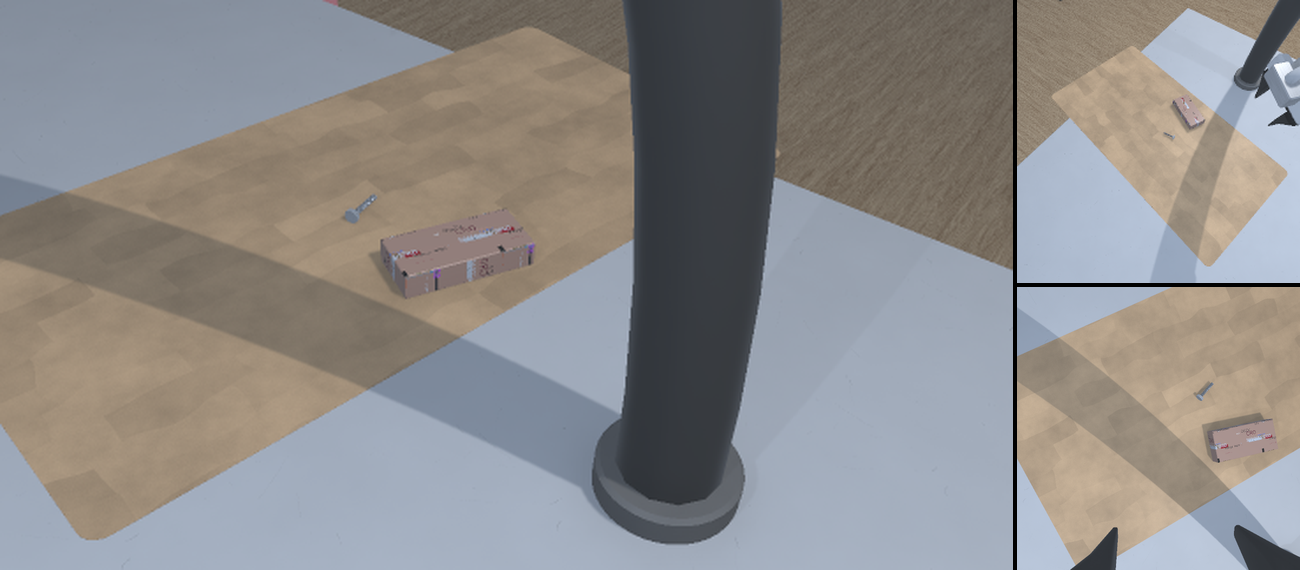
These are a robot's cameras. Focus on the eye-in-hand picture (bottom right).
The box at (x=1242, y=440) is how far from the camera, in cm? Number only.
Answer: 39.4
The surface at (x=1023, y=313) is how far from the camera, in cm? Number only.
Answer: 34.7
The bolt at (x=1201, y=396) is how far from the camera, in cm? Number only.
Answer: 39.1
